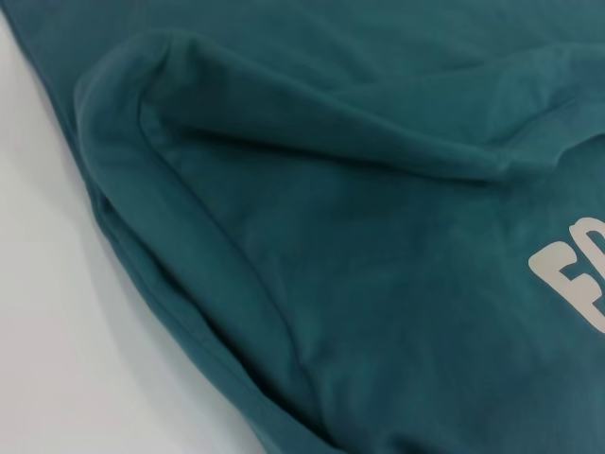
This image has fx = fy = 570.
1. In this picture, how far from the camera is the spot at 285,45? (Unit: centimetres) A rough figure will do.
about 30 centimetres
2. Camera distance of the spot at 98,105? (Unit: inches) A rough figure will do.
about 9 inches
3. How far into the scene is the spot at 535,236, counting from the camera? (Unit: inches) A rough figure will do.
about 11 inches
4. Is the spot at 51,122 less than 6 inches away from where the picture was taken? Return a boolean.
false
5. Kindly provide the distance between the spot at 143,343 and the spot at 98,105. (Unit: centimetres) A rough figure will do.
about 10 centimetres
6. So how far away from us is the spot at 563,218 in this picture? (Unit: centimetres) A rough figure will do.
about 30 centimetres
